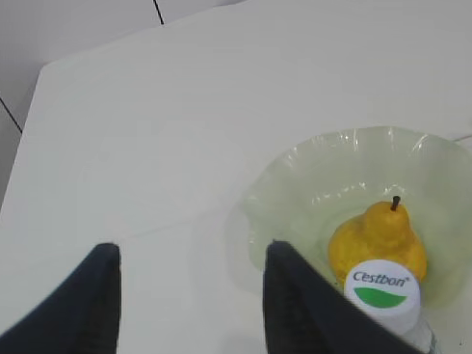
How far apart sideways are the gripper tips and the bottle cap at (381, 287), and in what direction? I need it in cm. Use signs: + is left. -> -8.7
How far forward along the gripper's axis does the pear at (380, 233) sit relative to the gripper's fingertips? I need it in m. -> 0.215
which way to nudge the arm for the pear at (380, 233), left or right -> right
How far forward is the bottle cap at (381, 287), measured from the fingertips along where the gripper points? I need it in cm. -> 7.9
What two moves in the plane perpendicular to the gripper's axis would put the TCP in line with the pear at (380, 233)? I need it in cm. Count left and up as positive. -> -14.6, -11.5
